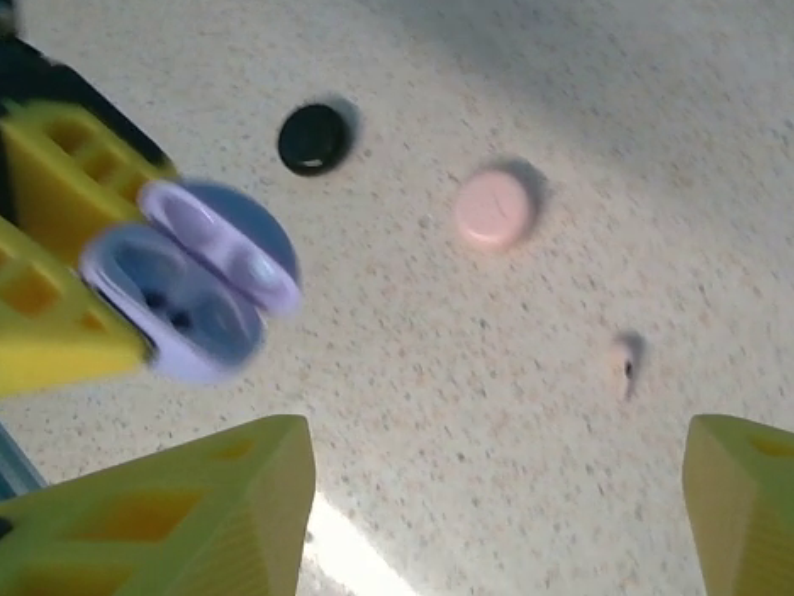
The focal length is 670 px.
[request] Based on this photo, does the end effector appear right of the black round case seen at column 316, row 138? Answer yes or no.
[reply] Yes
[request] Is the straight-line separation between the closed pink round case seen at column 494, row 208 and the gripper's fingertips more than 200 millimetres? Answer yes or no.
[reply] Yes
